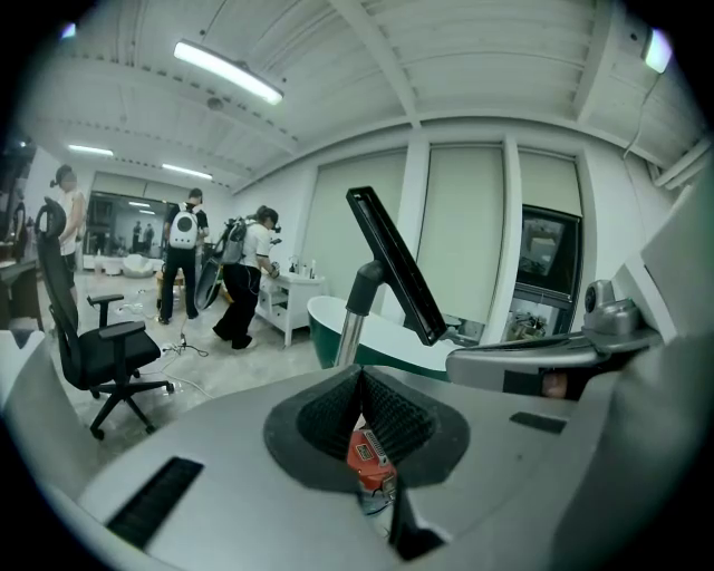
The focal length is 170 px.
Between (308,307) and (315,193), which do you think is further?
(315,193)

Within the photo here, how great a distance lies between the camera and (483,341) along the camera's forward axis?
1.291 metres

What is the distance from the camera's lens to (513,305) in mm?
1300

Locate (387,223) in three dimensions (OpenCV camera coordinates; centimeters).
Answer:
(4.3, -9.0, 24.8)

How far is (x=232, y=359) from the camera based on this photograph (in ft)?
4.128

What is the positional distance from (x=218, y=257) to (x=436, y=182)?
224.6 centimetres

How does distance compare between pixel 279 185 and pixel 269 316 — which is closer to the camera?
pixel 269 316

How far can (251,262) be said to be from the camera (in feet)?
4.448

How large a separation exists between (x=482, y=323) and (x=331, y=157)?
287.8 centimetres

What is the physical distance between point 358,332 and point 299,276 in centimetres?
196.0

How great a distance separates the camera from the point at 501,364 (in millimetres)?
74

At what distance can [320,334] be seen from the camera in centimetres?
112.0

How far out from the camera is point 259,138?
205.4cm

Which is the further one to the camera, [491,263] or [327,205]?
[327,205]

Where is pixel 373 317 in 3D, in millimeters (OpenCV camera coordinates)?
(133, 334, 1592)

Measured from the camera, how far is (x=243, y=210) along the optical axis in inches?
141.52

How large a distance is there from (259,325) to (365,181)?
7.833 feet
